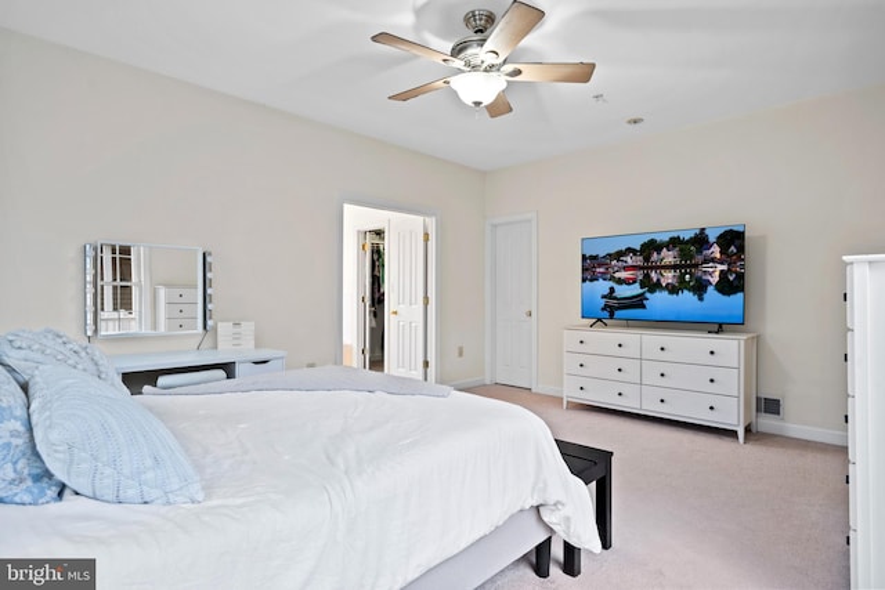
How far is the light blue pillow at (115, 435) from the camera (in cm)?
106.5
